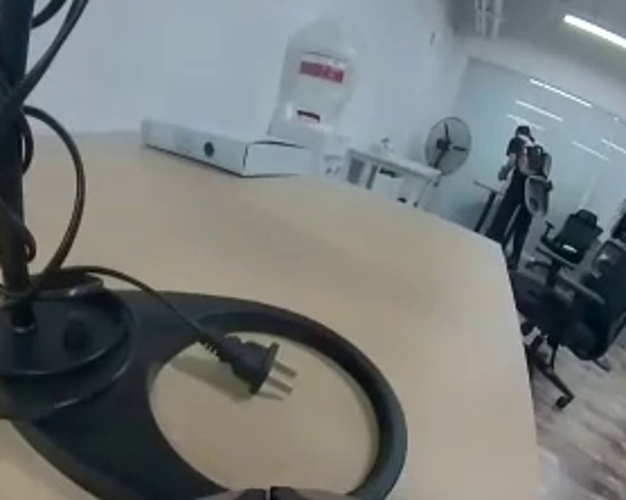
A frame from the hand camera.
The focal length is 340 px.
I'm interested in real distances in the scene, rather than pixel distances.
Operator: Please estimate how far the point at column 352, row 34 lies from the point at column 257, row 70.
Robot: 17.6 inches
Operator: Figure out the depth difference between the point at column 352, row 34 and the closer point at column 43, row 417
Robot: 52.9 inches
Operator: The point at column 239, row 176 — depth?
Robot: 24.5 inches
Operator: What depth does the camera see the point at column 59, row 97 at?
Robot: 27.6 inches
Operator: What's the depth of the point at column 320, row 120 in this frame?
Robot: 62.2 inches
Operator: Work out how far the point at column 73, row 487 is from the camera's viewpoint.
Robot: 3.4 inches
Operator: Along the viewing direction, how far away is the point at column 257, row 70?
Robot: 54.5 inches
